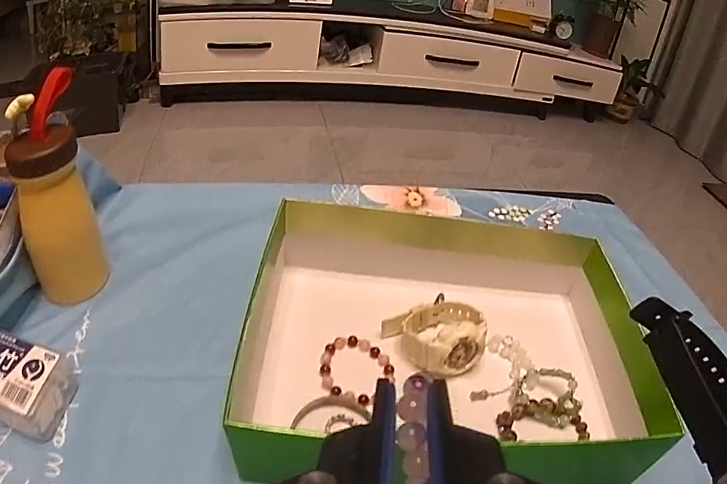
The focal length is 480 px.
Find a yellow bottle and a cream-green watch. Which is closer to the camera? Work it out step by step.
Yellow bottle: pixel (54, 203), depth ≈ 28.5 cm
Cream-green watch: pixel (453, 347), depth ≈ 33.4 cm
Compare the depths: 28.5 < 33.4
Closer: yellow bottle
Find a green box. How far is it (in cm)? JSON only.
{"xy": [310, 231], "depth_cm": 38.8}
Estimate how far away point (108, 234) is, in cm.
40.2
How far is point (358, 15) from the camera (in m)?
1.585
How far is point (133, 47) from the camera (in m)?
1.474
